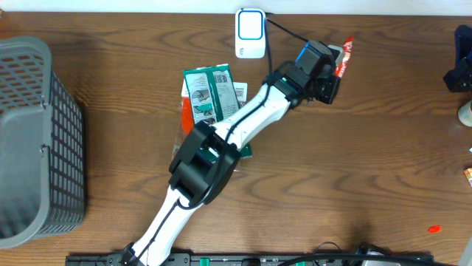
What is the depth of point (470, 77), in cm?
45.5
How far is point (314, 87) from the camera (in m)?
0.76
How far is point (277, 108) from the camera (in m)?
0.63
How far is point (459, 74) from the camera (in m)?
0.46
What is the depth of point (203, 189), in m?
0.56
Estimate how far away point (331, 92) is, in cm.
78.2
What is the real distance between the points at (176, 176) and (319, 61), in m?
0.37
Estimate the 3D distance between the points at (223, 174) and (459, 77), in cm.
36.2
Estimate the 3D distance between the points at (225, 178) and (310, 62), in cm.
29.9
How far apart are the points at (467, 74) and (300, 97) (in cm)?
28.7
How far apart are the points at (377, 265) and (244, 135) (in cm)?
35.7
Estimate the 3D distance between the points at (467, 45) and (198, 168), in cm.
46.0
